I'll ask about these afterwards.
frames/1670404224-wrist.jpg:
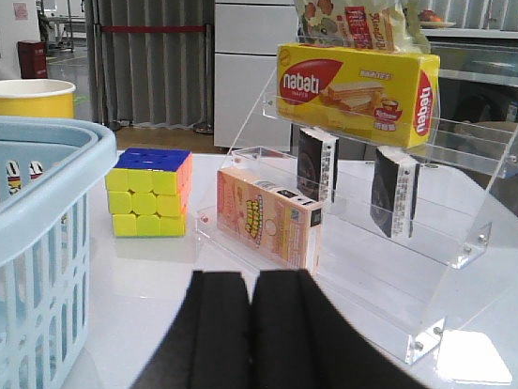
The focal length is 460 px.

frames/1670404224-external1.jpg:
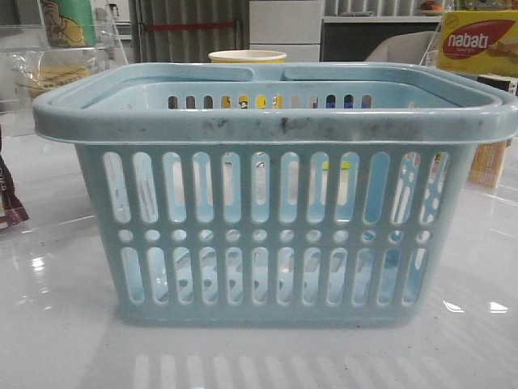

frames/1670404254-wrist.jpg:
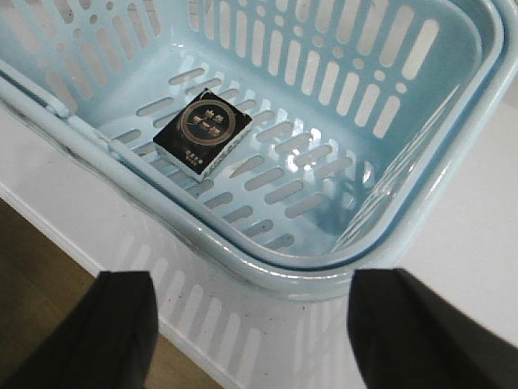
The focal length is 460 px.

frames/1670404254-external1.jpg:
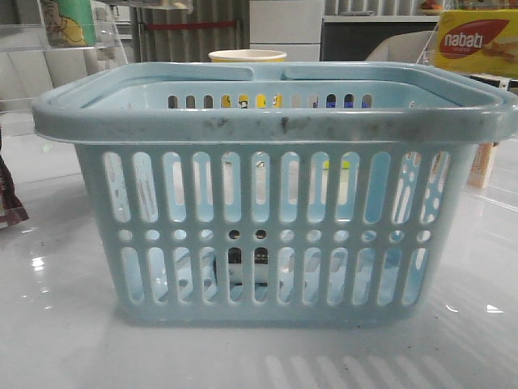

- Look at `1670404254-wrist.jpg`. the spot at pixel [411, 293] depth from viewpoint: 10.3 cm.
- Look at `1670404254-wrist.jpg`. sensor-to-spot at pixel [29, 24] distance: 32.6 cm.
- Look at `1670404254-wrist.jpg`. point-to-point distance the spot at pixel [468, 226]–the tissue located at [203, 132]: 24.4 cm.
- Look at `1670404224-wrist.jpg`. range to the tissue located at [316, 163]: 49.6 cm.
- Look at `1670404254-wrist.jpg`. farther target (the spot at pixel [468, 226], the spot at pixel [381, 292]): The spot at pixel [468, 226].
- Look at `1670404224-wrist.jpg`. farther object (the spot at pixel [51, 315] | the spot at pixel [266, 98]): The spot at pixel [266, 98].
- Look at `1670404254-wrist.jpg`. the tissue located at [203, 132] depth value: 40.8 cm.
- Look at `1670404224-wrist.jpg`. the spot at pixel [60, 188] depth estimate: 24.2 cm.
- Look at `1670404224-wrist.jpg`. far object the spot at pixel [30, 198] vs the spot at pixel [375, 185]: The spot at pixel [375, 185].
